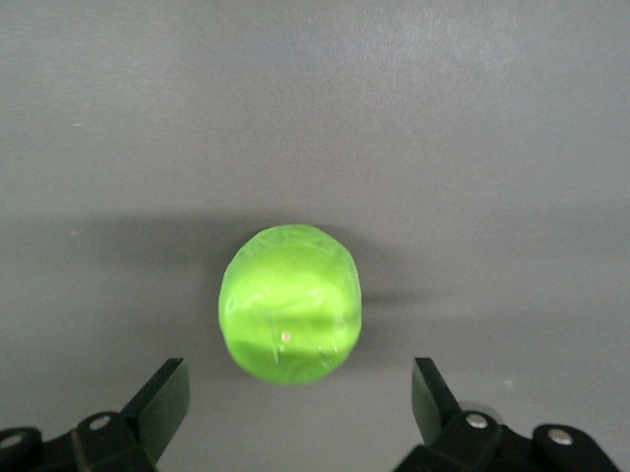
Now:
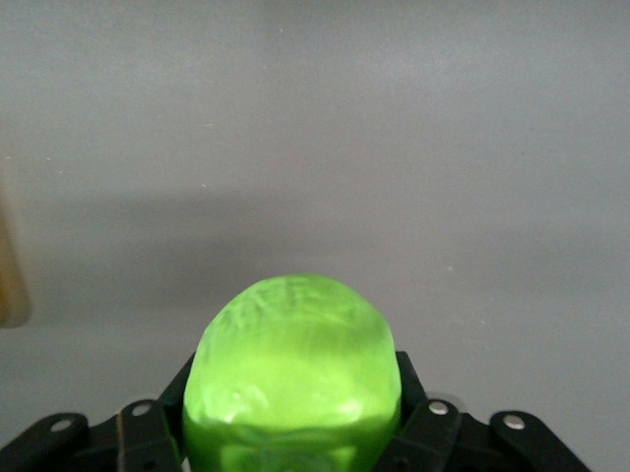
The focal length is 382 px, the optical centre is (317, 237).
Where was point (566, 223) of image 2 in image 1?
out of view
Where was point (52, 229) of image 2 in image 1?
out of view
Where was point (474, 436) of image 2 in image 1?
on the gripper
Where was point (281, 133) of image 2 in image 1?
[214, 139]
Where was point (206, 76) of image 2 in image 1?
[74, 30]
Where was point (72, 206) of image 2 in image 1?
out of view
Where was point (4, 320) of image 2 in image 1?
out of view
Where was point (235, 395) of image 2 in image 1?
moved
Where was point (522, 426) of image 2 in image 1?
on the gripper
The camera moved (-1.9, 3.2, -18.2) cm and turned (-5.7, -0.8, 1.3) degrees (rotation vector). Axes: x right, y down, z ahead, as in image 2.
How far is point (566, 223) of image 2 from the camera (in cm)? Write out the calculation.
Same point in image 1: out of view, so can't triangulate
Depth ≈ 42.3 cm
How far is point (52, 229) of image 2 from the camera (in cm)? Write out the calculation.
Same point in image 1: out of view, so can't triangulate
Depth ≈ 42.3 cm
